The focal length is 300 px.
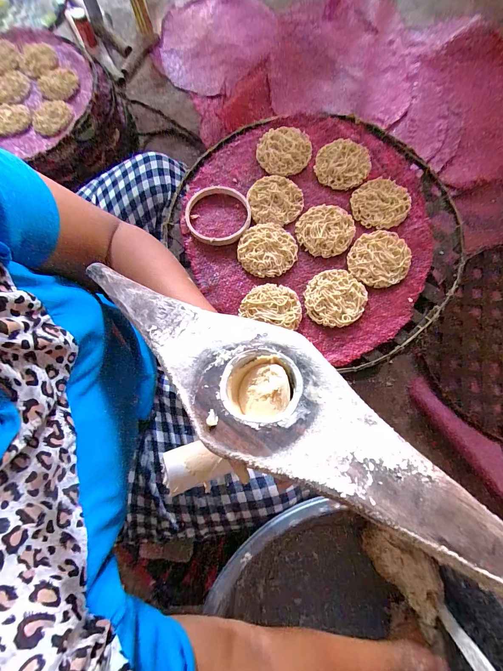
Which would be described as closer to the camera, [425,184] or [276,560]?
[425,184]

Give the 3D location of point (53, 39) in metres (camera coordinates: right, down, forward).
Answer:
(-0.393, -0.587, 0.593)

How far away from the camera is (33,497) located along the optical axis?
0.683ft

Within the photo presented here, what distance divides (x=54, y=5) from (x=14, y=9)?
0.328ft

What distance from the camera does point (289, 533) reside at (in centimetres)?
51.7

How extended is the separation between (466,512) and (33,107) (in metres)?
0.873

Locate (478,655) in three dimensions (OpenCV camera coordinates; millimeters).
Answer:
(263, 368, 344)

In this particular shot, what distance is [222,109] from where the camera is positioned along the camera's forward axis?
0.747m

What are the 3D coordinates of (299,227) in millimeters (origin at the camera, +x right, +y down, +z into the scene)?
(66, -147, 406)

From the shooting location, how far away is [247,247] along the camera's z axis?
1.289 ft

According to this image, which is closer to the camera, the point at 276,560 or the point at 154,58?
the point at 276,560

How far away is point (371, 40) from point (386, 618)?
1.217 m

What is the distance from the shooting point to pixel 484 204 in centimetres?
63.7

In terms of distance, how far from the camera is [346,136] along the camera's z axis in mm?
438

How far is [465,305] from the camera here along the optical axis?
1.949ft

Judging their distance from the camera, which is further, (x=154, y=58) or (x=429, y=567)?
(x=154, y=58)

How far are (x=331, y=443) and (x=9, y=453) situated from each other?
200 mm

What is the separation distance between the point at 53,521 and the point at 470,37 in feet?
3.833

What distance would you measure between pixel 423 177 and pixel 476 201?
13.37 inches

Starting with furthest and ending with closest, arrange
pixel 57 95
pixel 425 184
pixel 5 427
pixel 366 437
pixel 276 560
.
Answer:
pixel 57 95 > pixel 276 560 > pixel 425 184 > pixel 5 427 > pixel 366 437

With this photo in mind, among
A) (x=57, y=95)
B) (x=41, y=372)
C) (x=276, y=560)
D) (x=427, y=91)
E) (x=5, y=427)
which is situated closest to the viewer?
(x=5, y=427)

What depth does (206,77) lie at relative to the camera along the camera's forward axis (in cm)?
82.9

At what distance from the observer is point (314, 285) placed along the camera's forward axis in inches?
15.07
